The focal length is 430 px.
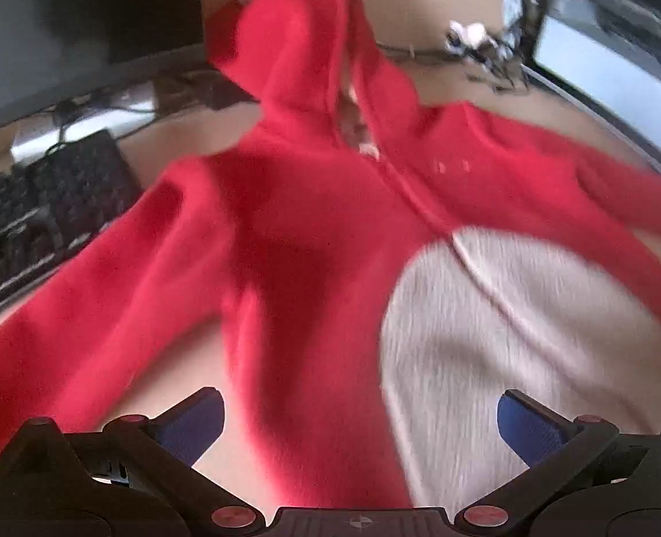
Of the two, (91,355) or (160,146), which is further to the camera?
(160,146)

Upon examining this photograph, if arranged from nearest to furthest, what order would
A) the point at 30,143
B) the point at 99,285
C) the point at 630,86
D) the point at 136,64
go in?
the point at 99,285 < the point at 136,64 < the point at 30,143 < the point at 630,86

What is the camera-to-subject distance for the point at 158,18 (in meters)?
0.302

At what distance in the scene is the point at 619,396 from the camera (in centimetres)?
22.9

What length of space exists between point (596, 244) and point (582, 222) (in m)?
0.026

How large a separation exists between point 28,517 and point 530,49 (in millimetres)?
736

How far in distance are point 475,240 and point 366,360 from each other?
0.124 meters

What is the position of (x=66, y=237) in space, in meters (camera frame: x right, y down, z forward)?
(-0.192, -0.024, 0.268)

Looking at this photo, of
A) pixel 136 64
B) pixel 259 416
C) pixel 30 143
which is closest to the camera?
pixel 259 416

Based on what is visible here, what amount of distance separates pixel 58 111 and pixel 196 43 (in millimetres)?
183

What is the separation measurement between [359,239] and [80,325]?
200mm

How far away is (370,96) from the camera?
0.392 m

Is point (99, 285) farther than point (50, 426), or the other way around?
point (99, 285)

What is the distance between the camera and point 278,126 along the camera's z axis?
36.4 centimetres

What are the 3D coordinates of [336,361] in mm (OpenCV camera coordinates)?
(3, 53, 240)

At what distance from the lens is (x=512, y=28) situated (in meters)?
0.567

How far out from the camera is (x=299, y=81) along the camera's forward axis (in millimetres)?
358

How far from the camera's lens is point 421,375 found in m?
0.240

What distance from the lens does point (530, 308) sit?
0.858ft

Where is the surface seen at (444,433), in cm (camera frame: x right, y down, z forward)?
(6.2, 9.0, 21.7)

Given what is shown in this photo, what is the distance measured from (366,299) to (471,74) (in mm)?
462

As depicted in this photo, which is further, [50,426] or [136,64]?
[136,64]

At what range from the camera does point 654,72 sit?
1.272 feet
